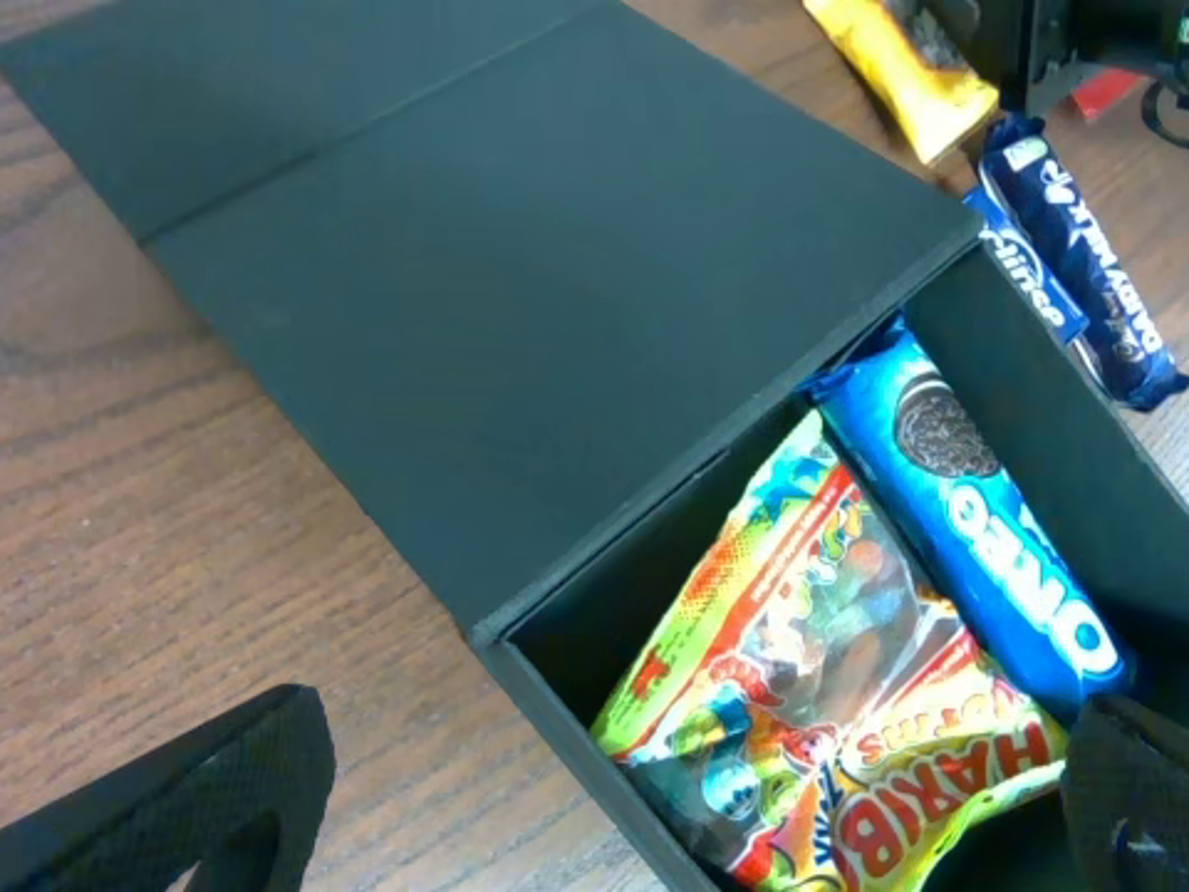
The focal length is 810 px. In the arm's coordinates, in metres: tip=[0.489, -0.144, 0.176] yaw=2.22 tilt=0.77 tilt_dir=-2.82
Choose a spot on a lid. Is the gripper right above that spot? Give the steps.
Lid: pixel (533, 276)
Spot straight below the gripper: (555, 697)
Error right in the image ≈ -0.009 m
Error up in the image ≈ 0.121 m
Image right, in the arm's axes = (cos(yaw), sin(yaw)) = (cos(2.22), sin(2.22)) = (-0.605, 0.797)
Image up, in the arm's axes = (-sin(yaw), cos(yaw)) = (-0.797, -0.605)
Move = error right × image right + error up × image up = -0.009 × (-0.605, 0.797) + 0.121 × (-0.797, -0.605) = (-0.091, -0.080) m
New position = tip + move = (0.489, -0.144) + (-0.091, -0.080) = (0.398, -0.224) m
Length of the move = √((-0.091)² + (-0.080)²) = 0.121 m
Lined up (within 0.02 m)? 0.121 ≥ 0.02, so no
